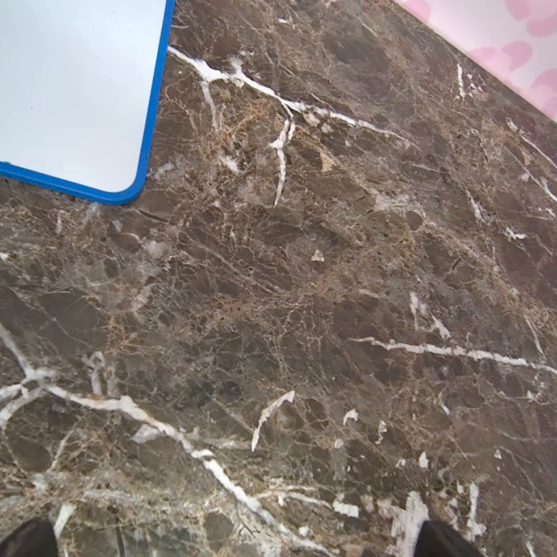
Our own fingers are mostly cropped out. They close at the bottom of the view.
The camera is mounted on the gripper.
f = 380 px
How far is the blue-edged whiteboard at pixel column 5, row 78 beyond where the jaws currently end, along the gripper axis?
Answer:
Looks like 185 millimetres.
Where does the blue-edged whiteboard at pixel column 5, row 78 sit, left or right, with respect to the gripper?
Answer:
The answer is left.
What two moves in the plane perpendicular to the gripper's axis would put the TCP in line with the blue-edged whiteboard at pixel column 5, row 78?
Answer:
Move 127 millimetres left and 106 millimetres up.
